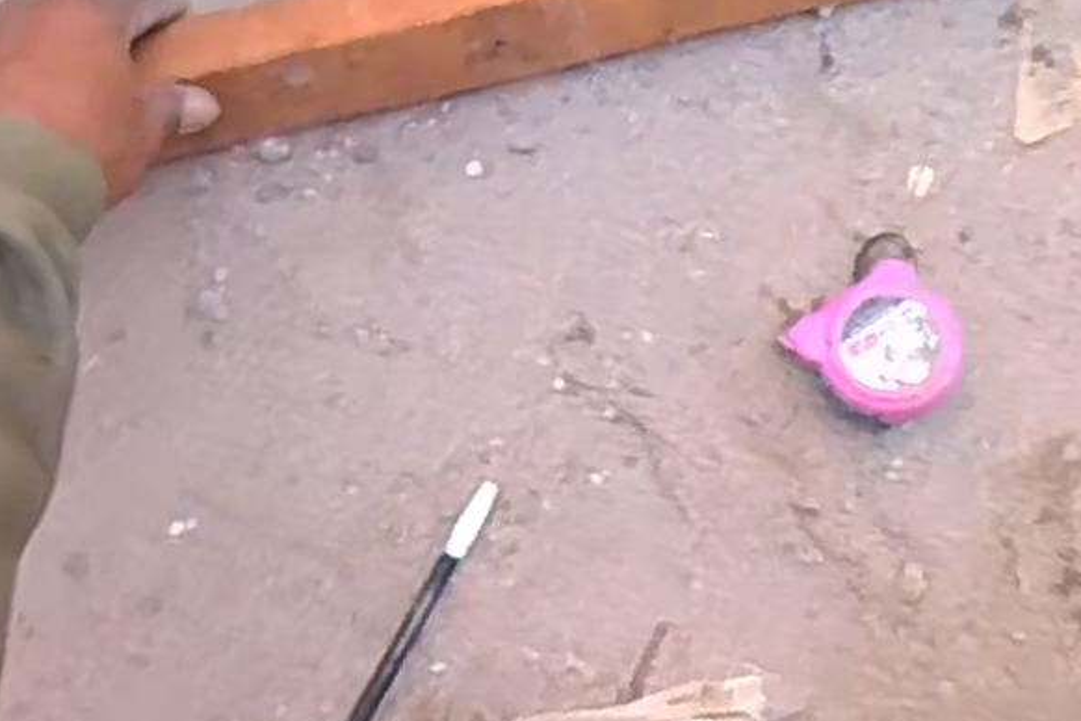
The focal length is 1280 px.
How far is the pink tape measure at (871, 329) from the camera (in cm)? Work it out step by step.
Edge pixels: (907, 240), (794, 359)
Actual size ≈ 7.6 cm
Size in the image = √((907 - 794)² + (359 - 240)²) = 164 px
Distance = focal length × actual size / size in the image = 1280 × 7.6 / 164 = 59.3 cm
